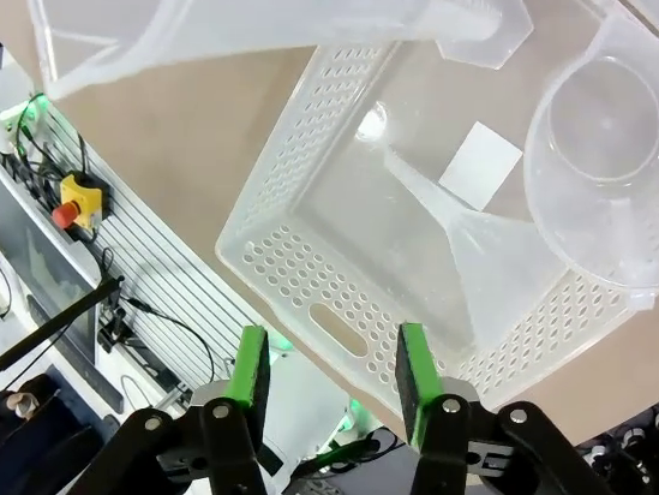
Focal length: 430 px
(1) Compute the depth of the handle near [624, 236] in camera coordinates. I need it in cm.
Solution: 22.6cm
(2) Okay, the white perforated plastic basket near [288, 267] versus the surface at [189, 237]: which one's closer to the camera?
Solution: The white perforated plastic basket near [288, 267]
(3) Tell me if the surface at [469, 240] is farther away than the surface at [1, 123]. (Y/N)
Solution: N
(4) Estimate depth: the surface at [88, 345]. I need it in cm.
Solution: 92.8cm
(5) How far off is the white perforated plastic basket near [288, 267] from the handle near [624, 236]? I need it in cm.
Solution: 23.7cm
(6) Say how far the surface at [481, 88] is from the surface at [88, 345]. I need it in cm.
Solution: 101.7cm
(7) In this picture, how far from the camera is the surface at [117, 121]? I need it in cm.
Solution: 41.2cm
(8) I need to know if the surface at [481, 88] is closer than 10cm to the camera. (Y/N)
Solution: N
